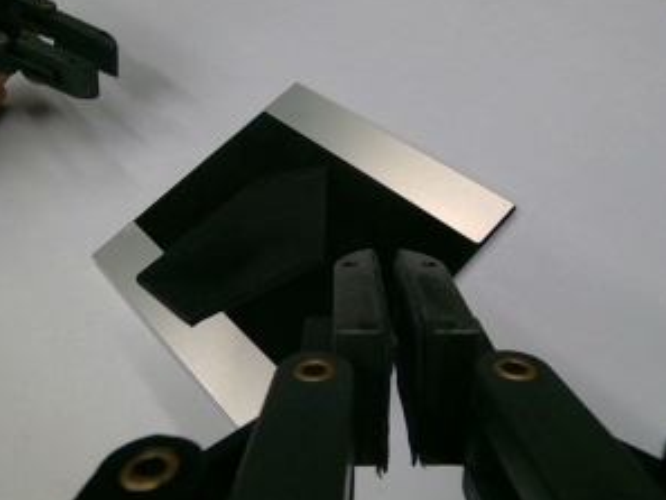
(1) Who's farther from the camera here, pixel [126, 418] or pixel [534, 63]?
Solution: Pixel [534, 63]
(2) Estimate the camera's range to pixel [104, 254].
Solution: Approx. 0.268 metres
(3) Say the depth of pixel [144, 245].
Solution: Approx. 0.265 metres
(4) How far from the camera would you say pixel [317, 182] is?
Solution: Approx. 0.258 metres
